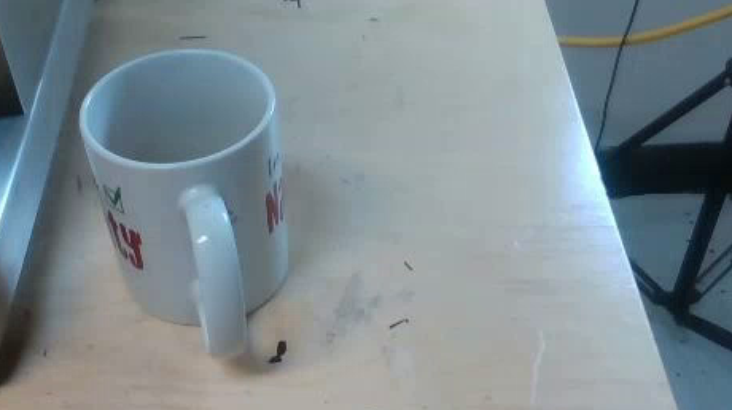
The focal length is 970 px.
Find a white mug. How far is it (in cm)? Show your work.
Location: (179, 124)
Endpoints: (171, 52), (198, 322)
Span in the image = √((198 - 171)² + (322 - 52)²) = 271 px
Physical span ≈ 12.0 cm
Depth = focal length × physical span / span in the image = 970 × 12.0 / 271 = 43.0 cm
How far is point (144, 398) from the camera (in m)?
0.418
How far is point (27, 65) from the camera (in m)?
0.487
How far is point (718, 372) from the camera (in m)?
1.308
